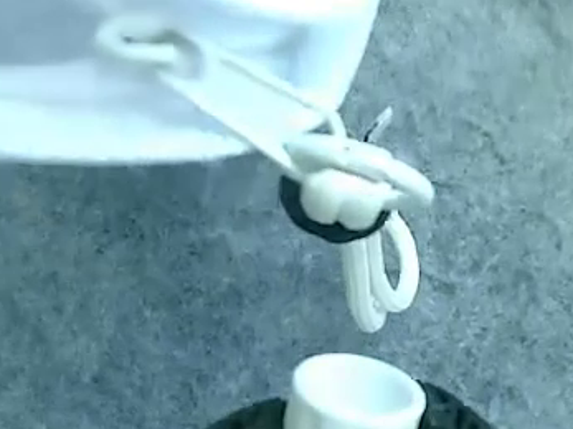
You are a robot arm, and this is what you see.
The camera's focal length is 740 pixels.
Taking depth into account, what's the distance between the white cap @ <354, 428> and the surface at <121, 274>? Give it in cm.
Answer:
16.2 centimetres.
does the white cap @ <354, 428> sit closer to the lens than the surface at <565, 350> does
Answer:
Yes.
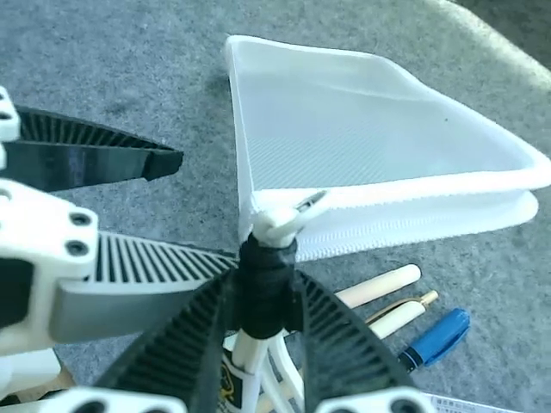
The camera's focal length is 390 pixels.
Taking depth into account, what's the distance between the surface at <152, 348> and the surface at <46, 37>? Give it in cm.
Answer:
33.8 centimetres.
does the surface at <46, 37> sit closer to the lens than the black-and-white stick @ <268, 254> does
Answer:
No.
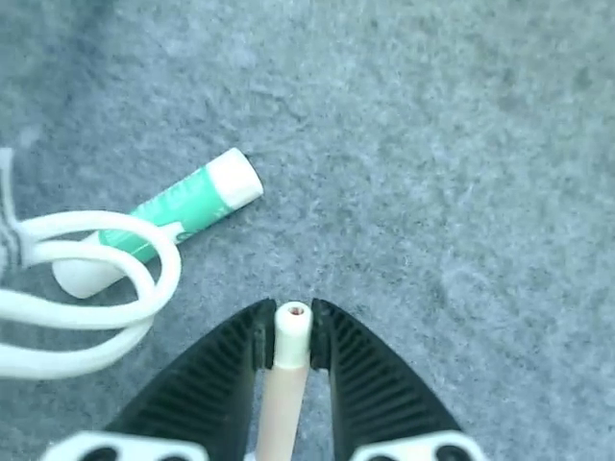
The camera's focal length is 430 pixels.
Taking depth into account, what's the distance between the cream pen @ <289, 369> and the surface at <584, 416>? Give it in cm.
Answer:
12.9 centimetres.
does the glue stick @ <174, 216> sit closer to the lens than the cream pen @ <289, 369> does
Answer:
No.
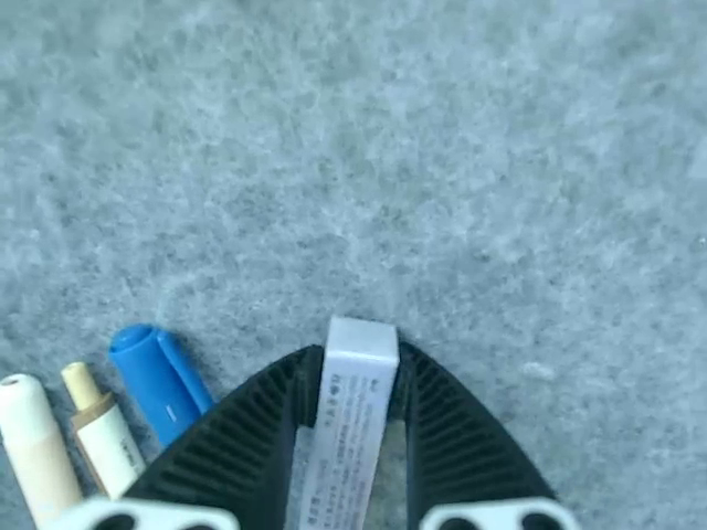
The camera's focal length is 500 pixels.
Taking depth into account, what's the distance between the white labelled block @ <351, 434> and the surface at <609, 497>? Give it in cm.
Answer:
7.4 centimetres.
